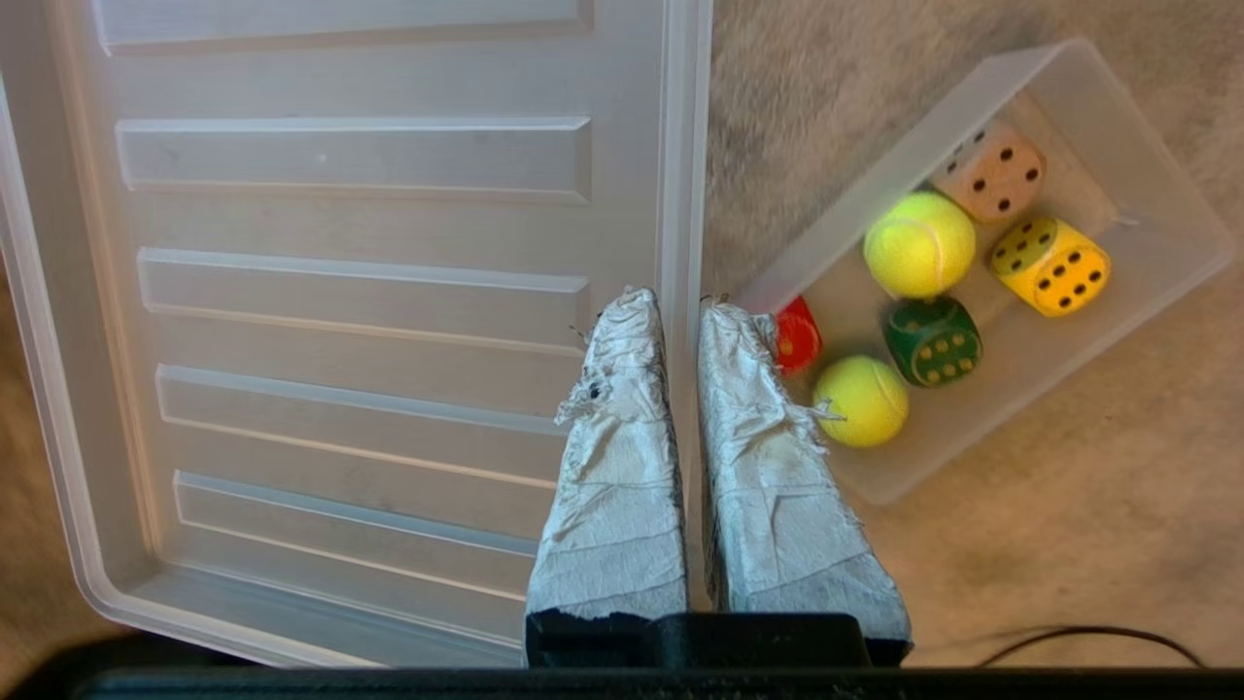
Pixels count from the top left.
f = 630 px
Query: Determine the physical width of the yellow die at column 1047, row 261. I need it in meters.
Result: about 0.065m
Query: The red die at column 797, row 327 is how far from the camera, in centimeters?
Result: about 40.6cm
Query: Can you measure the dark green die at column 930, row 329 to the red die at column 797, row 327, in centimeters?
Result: about 8.9cm
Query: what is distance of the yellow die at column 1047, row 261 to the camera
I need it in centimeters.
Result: about 38.5cm
